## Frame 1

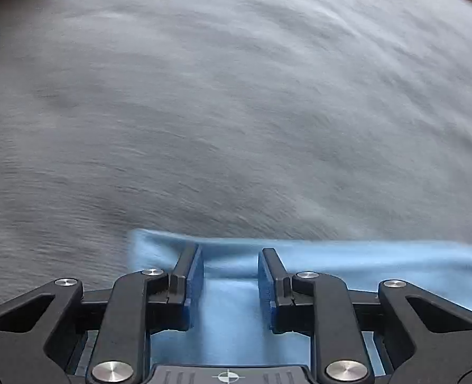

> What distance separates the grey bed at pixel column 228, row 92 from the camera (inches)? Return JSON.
{"answer_in": 10.1}
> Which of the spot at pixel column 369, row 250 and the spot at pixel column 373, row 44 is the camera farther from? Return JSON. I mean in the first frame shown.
{"answer": "spot at pixel column 373, row 44"}
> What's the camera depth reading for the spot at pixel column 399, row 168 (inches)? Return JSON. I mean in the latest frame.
{"answer_in": 10.3}
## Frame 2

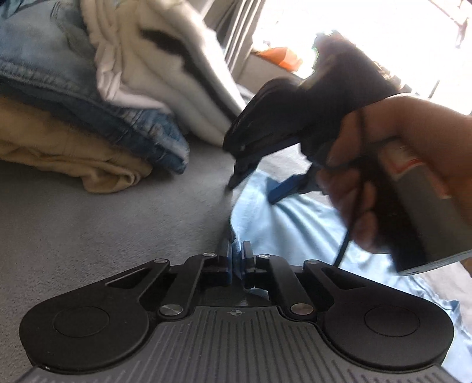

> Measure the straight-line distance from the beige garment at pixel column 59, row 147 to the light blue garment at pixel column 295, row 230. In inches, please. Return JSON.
{"answer_in": 9.7}
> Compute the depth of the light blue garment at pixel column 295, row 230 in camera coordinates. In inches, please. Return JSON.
{"answer_in": 9.3}
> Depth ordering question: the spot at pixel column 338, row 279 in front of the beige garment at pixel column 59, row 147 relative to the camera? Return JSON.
{"answer": true}
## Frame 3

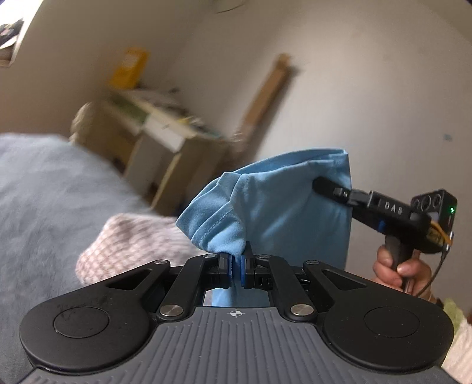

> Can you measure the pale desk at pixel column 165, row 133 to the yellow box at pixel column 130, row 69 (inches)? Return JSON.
{"answer_in": 20.6}
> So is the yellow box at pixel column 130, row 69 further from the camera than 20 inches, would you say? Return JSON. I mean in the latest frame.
{"answer": true}
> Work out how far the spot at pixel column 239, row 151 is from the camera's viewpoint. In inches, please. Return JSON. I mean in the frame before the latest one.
{"answer_in": 8.0}
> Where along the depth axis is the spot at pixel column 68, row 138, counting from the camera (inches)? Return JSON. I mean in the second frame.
{"answer_in": 5.5}
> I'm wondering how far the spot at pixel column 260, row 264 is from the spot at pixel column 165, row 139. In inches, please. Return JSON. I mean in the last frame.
{"answer_in": 42.6}
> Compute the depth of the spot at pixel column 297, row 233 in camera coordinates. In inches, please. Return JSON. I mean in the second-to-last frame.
{"answer_in": 9.2}
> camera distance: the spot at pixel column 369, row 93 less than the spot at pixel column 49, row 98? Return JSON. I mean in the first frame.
{"answer": false}
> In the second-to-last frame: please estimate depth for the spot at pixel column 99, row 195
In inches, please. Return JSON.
{"answer_in": 6.6}
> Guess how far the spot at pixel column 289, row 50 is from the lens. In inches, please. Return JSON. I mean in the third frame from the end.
{"answer_in": 12.3}
